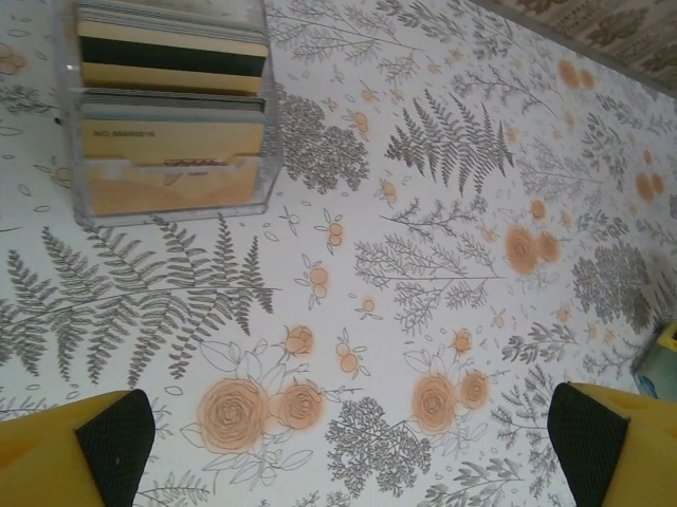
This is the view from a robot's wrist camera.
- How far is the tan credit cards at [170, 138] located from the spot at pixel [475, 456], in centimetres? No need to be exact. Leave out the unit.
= 30
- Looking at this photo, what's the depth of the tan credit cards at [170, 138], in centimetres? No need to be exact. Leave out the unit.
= 20
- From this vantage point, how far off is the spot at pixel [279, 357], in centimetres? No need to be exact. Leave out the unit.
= 25
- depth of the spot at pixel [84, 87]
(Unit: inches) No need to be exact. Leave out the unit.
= 8
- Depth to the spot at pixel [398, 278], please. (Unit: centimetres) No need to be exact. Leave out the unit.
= 31
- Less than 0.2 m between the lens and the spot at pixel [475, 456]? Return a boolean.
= false
